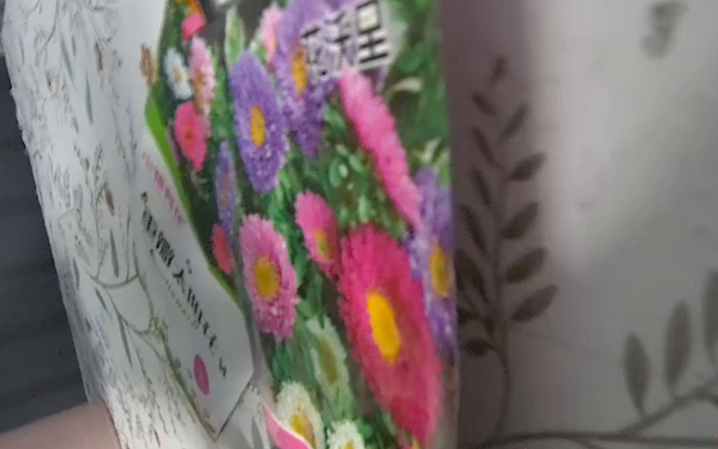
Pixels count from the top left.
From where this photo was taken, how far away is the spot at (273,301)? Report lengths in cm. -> 15.0
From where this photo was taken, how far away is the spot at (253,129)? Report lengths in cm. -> 13.7
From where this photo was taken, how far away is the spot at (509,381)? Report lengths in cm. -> 8.7
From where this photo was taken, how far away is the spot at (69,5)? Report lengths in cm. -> 28.4
